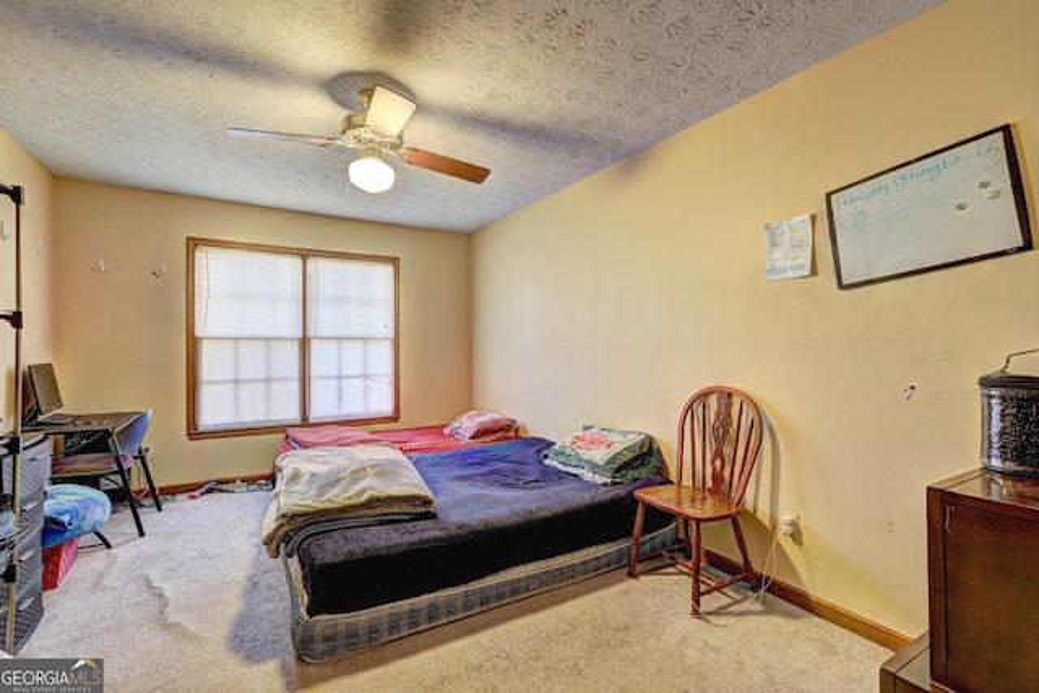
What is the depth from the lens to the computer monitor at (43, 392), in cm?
315.2
